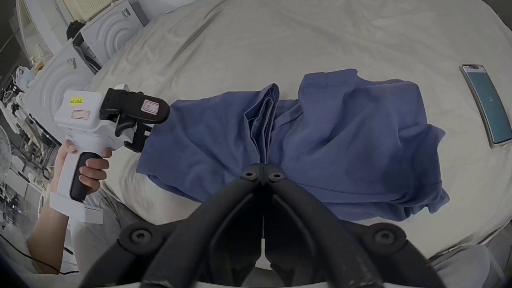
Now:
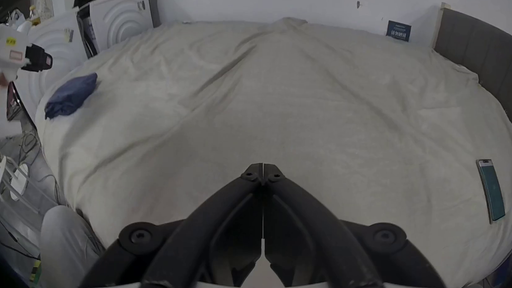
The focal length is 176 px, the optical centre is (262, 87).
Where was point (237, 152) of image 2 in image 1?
[193, 93]
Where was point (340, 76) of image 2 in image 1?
[291, 11]
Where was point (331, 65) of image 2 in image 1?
[285, 4]
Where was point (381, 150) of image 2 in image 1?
[319, 64]
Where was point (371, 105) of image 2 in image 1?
[317, 27]
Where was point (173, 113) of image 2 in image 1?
[155, 83]
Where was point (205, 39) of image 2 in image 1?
[181, 20]
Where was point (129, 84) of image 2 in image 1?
[127, 77]
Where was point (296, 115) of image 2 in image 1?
[242, 53]
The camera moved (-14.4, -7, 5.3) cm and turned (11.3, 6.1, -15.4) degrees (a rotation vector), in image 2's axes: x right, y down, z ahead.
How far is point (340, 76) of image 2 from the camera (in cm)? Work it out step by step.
In image 1: (291, 11)
Lens distortion: too large to triangulate
Estimated depth ~ 45.9 cm
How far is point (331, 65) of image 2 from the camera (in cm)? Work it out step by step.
In image 1: (285, 4)
Lens distortion: too large to triangulate
Estimated depth ~ 51.5 cm
